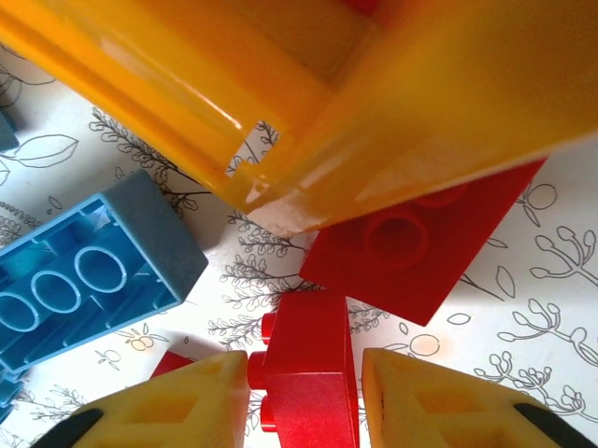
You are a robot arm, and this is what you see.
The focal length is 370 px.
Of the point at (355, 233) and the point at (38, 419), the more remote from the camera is the point at (38, 419).
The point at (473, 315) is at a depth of 107 mm.
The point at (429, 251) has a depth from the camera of 77 mm.
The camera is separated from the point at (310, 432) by 88 mm.
